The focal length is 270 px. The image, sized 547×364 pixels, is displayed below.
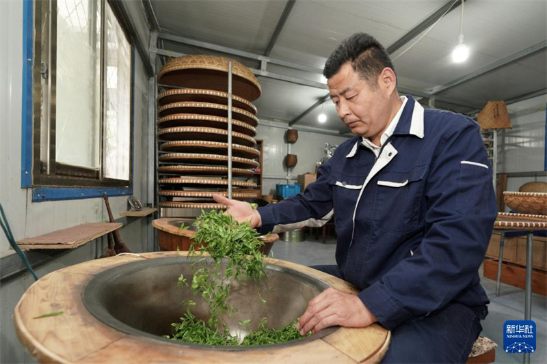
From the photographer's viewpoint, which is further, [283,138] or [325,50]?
[283,138]

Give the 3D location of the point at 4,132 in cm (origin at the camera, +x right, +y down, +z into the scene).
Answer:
(-110, -20, 113)

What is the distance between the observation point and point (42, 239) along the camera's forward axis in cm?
124

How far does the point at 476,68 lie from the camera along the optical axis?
17.6 ft

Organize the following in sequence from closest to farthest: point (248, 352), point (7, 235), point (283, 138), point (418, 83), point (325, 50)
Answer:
point (248, 352) → point (7, 235) → point (325, 50) → point (418, 83) → point (283, 138)

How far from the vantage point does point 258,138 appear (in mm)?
9453

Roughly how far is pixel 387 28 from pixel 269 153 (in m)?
5.90

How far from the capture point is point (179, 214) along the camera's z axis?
9.91 ft

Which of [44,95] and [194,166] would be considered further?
[194,166]

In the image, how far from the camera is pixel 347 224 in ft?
4.63

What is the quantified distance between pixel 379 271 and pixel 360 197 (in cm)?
34

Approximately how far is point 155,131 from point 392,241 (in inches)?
138

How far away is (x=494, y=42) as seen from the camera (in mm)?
4402

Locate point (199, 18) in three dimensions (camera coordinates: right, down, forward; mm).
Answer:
(-1085, -2399, 4020)

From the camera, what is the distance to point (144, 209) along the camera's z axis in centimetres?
329

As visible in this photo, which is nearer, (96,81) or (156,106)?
(96,81)

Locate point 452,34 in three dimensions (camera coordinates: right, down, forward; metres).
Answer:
(2.74, -2.26, 4.21)

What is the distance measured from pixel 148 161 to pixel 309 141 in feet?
23.4

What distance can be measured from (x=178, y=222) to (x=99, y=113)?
1101 millimetres

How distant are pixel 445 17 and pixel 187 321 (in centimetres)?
476

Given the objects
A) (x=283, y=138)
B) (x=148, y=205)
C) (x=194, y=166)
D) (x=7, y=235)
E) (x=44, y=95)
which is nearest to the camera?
(x=7, y=235)

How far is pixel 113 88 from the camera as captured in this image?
259 centimetres

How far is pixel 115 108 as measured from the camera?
8.89 ft
